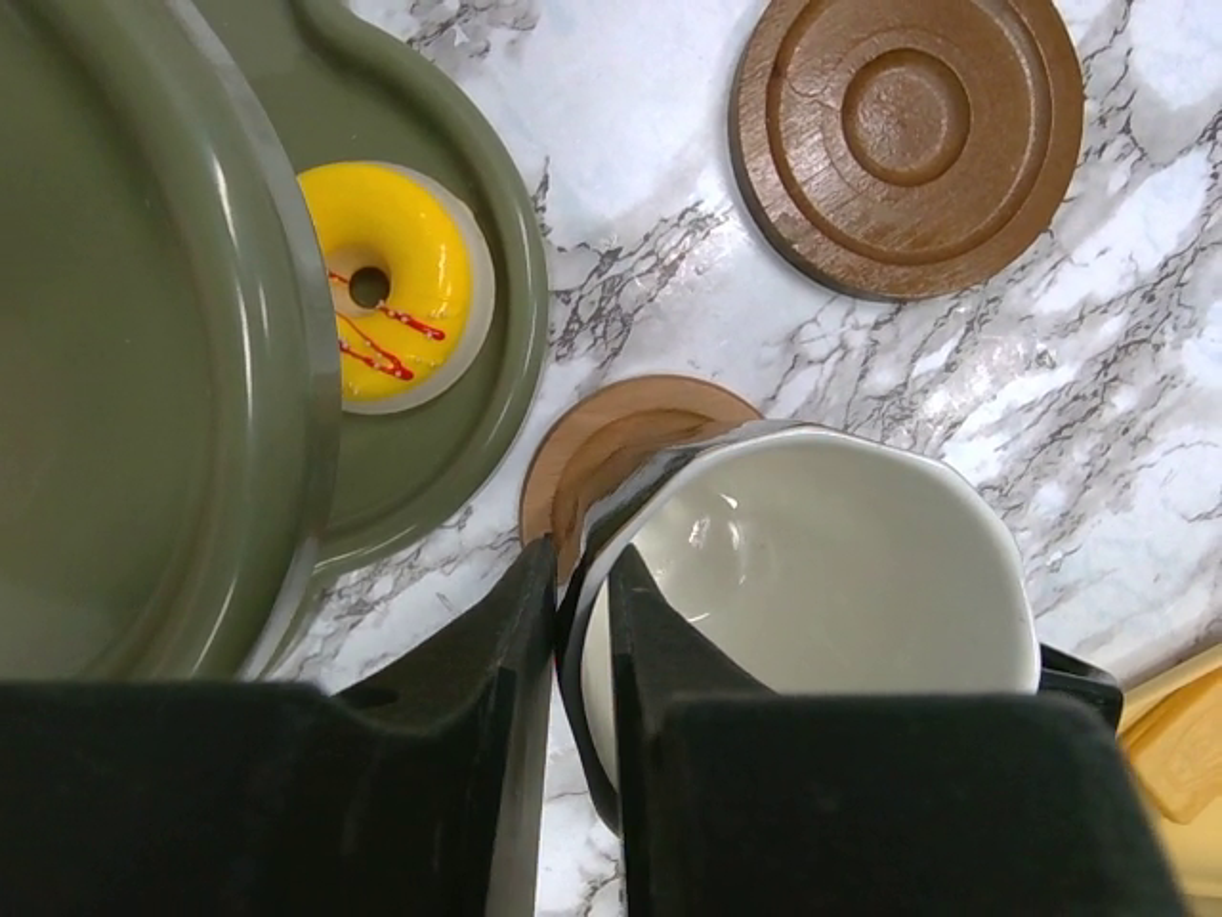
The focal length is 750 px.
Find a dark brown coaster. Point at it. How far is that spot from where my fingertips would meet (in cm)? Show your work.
Where the fingertips would meet: pixel (583, 562), depth ≈ 14.9 cm
Dark brown coaster: pixel (905, 132), depth ≈ 23.0 cm
Forward = object depth - fingertip depth = 23.0 - 14.9 = 8.1 cm
Right of the fingertips ≈ 9.6 cm
Down from the fingertips ≈ -12.3 cm
Total distance = sqrt(forward^2 + right^2 + down^2) = sqrt(8.1^2 + 9.6^2 + (-12.3)^2) = 17.6 cm
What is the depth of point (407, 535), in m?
0.23
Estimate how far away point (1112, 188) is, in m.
0.24
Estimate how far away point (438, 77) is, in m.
0.21
